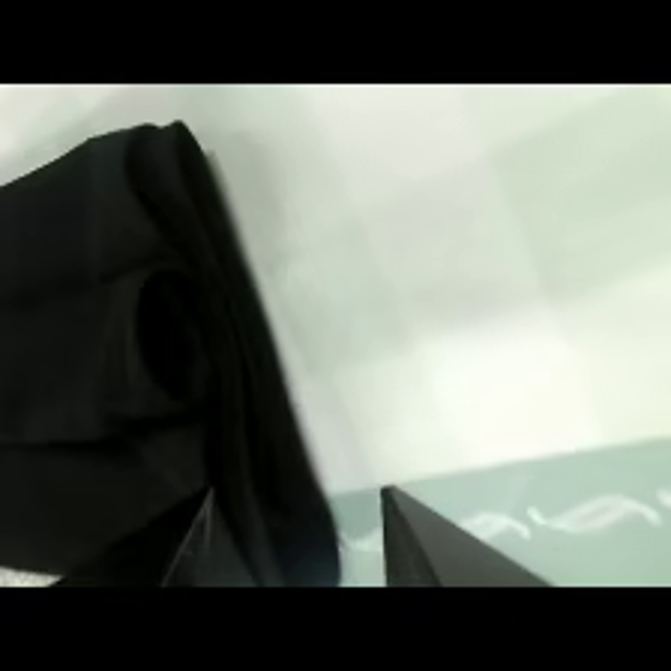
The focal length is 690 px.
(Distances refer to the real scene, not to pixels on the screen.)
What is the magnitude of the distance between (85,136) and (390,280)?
137mm

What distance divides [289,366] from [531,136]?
4.56 inches

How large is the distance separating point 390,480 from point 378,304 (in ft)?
0.220

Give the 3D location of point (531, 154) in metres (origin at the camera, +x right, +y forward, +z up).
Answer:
(0.065, 0.187, 0.059)

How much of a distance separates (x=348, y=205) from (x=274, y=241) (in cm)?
3.3

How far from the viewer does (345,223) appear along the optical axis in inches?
8.81

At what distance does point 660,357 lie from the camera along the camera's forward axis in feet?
0.615

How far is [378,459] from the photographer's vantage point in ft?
0.821

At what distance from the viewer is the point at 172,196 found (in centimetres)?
23.2

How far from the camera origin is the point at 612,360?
0.195 meters

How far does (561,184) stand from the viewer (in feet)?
0.608

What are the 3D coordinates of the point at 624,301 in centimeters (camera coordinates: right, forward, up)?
(9.1, 18.7, 2.0)

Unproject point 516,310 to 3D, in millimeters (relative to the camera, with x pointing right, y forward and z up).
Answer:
(67, 204, 19)

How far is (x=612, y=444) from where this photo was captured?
7.99 inches

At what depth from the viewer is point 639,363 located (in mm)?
191

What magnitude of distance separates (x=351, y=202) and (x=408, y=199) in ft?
0.064

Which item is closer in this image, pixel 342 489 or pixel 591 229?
pixel 591 229

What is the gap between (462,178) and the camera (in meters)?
0.199

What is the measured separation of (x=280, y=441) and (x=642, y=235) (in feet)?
0.443

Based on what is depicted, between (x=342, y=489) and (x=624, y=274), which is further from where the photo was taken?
(x=342, y=489)
